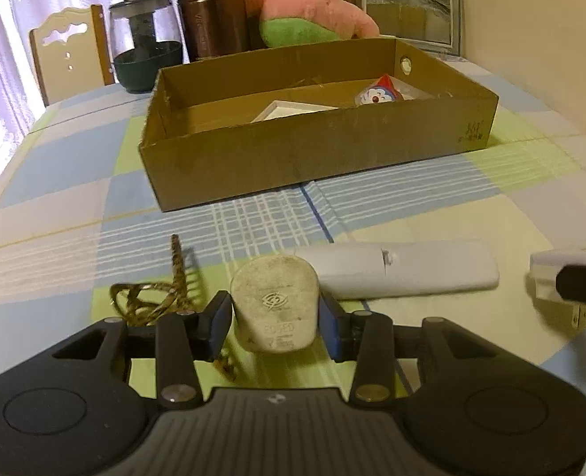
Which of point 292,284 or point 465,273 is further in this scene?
point 465,273

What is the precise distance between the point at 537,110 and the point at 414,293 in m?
0.437

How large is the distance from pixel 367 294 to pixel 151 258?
15.2cm

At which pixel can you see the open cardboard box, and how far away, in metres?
[312, 149], 0.255 metres

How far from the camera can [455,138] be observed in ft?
0.941

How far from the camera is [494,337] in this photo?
169 millimetres

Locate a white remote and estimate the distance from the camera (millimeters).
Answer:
(409, 269), 195 millimeters

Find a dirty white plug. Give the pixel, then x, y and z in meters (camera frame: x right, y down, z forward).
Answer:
(274,307), at (-0.008, 0.031, 0.148)

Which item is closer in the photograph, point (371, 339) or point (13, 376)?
point (13, 376)

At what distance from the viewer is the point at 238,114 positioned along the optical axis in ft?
1.226

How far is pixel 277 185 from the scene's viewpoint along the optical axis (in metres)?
0.273

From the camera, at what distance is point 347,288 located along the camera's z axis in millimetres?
192

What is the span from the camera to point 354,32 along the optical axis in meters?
0.483

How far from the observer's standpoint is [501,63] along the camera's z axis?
466 millimetres

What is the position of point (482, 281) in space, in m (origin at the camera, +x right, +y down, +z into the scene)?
(0.125, 0.030, 0.192)

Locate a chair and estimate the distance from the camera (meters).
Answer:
(68, 56), 0.860 meters

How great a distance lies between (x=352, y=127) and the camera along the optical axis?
250 mm

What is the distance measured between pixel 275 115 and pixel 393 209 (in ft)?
0.620

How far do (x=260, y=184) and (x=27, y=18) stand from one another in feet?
4.879

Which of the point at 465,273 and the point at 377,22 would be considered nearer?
the point at 465,273

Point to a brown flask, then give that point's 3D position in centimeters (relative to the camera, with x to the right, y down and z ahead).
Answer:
(210, 10), at (-12.2, -34.6, 40.6)

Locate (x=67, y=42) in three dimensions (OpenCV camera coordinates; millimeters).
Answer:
(-806, -691, 822)

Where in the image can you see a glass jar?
(146, 43)
